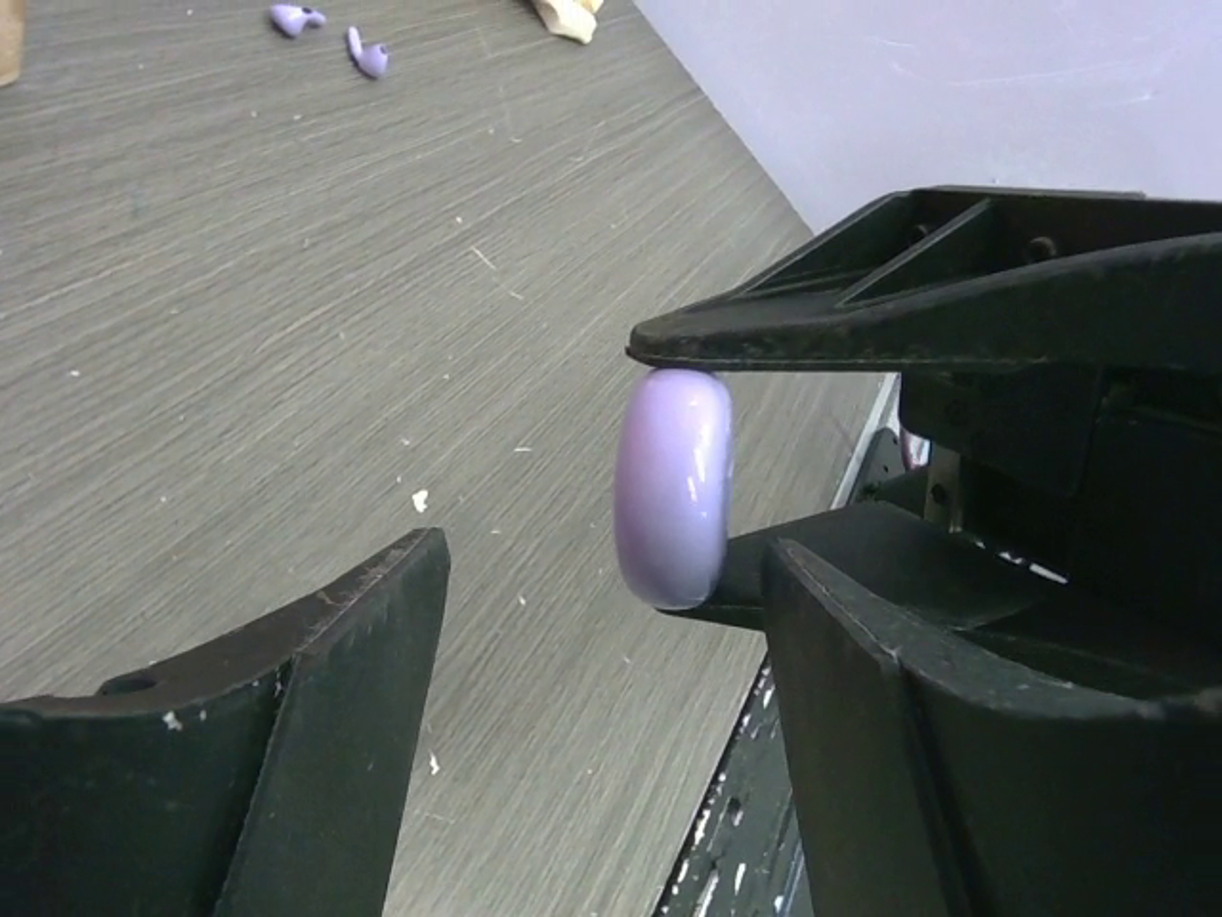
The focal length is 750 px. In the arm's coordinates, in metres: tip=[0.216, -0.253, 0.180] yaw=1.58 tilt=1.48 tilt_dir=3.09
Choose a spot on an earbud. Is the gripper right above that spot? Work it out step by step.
Earbud: at (294, 27)
Spot straight below the gripper: (600, 546)
Offset right in the picture ≈ -0.094 m
Offset up in the picture ≈ 0.323 m
Picture right, in the arm's axes = (cos(yaw), sin(yaw)) = (cos(1.58), sin(1.58)) = (-0.009, 1.000)
Picture up, in the arm's axes = (-sin(yaw), cos(yaw)) = (-1.000, -0.009)
Move = offset right * picture right + offset up * picture up = -0.094 * (-0.009, 1.000) + 0.323 * (-1.000, -0.009) = (-0.322, -0.097) m
Goal = tip + move = (0.216, -0.253) + (-0.322, -0.097) = (-0.106, -0.350) m
Length of the move = sqrt((-0.322)^2 + (-0.097)^2) = 0.336 m
Lined up (within 0.02 m)? 0.336 >= 0.02, so no
